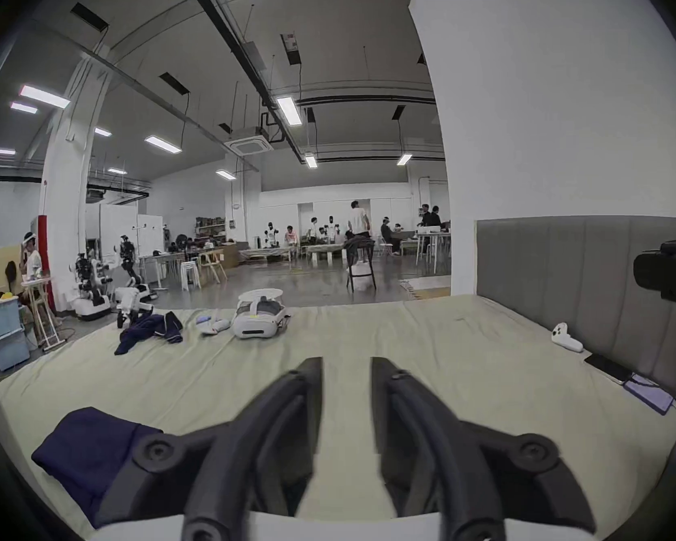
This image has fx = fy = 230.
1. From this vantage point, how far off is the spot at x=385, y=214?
approximately 697.4 centimetres
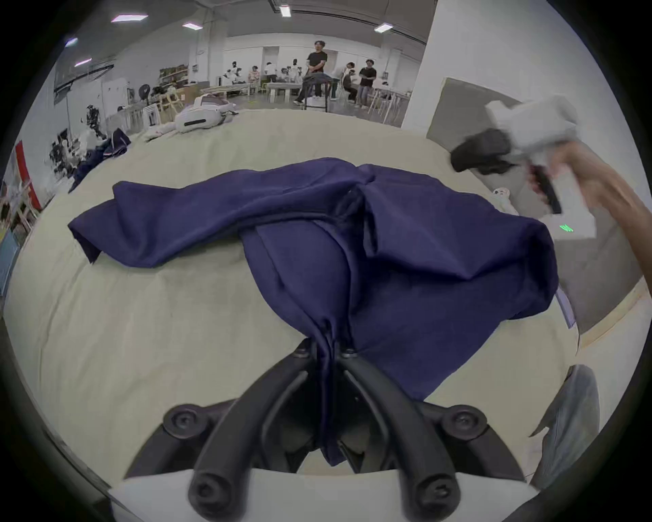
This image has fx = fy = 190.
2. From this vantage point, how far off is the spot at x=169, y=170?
approximately 25.6 centimetres
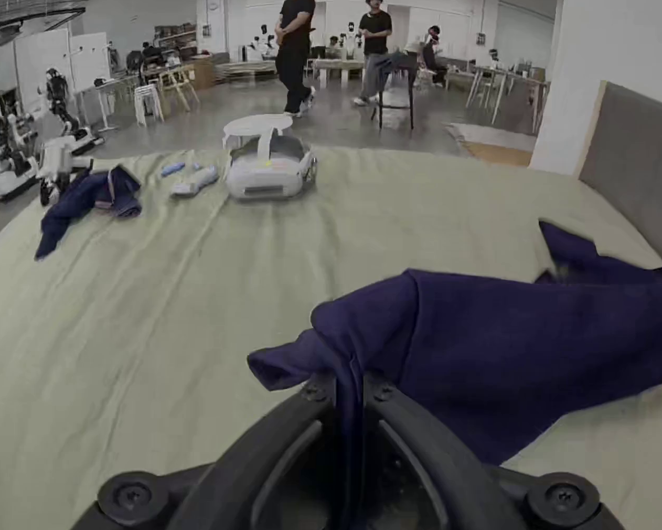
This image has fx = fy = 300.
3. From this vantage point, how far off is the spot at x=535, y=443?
approximately 23.2 centimetres
